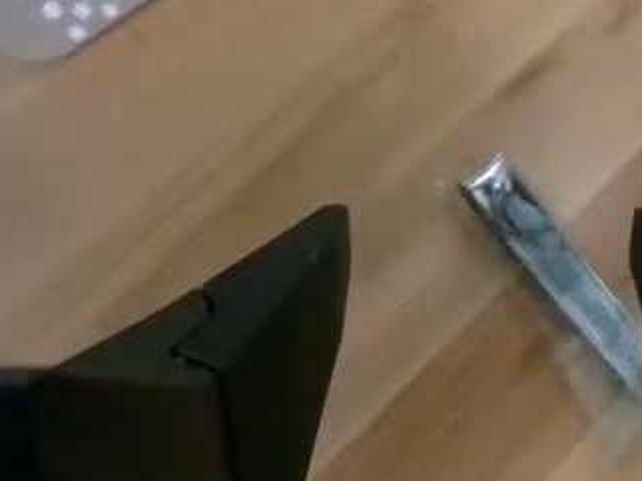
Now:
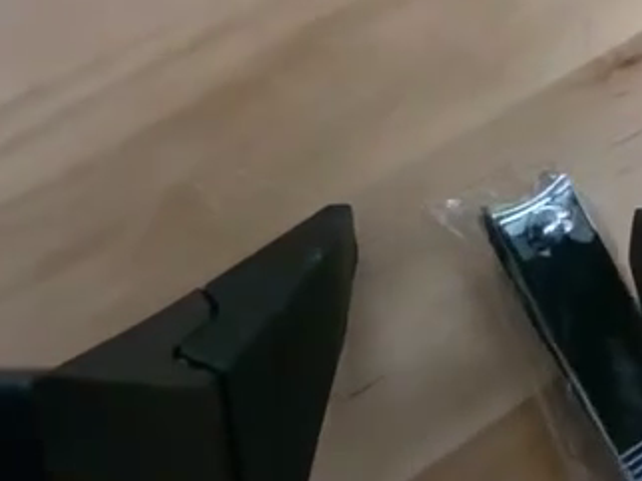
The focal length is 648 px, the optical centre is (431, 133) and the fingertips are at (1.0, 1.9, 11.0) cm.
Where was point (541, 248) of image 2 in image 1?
[495, 199]
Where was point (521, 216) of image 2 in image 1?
[480, 182]
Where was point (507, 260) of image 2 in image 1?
[477, 210]
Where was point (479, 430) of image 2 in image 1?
[475, 314]
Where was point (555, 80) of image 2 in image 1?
[488, 96]
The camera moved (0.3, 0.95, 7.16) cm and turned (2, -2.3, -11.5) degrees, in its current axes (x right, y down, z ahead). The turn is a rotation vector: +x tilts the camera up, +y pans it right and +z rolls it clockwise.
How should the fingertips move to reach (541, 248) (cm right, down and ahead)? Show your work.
Same point in image 1: (495, 199)
Lens distortion: small
With the camera's turn undone = (495, 199) rotated by (-2, 2.3, 11.5) degrees = (505, 236)
Disparity in x = 505 - 541 = -36 px
Pixels from centre = 505 - 431 = 74 px
Depth = (focal length * move right - pixels from centre * move ahead) / disparity = (648 * 0.3 - 74 * 7.16) / (-36) = (194.4 - 529.84) / (-36) = -335.44 / (-36) = 9.3 cm
Right of the camera = (x - centre x) * depth / focal length = (541 - 431) * 9.3 / 648 = 1.6 cm
Down from the camera = (y - centre y) * depth / focal length = (248 - 133) * 9.3 / 648 = 1.7 cm
From the fingertips = (right, down, depth) - fingertips = (1.6, 1.7, 9.3) - (1.0, 1.9, 11.0) = (0.6, -0.2, -1.7) cm
Is that point where the fingertips would close? yes
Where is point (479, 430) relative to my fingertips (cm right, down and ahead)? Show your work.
Same point in image 1: (475, 314)
Lens distortion: small
With the camera's turn undone = (475, 314) rotated by (-2, 2.3, 11.5) degrees = (462, 347)
Disparity in y = 347 - 430 = -83 px
Pixels from centre = 347 - 133 = 214 px
Depth = (focal length * move down - pixels from centre * move ahead) / disparity = (648 * 0.95 - 214 * 7.16) / (-83) = (615.6 - 1532.24) / (-83) = -916.64 / (-83) = 11.0 cm
Right of the camera = (x - centre x) * depth / focal length = (479 - 431) * 11.0 / 648 = 0.8 cm
Down from the camera = (y - centre y) * depth / focal length = (430 - 133) * 11.0 / 648 = 5.0 cm
From the fingertips = (right, down, depth) - fingertips = (0.8, 5.0, 11.0) - (1.0, 1.9, 11.0) = (-0.2, 3.1, 0.0) cm
Is that point where the fingertips would close? no
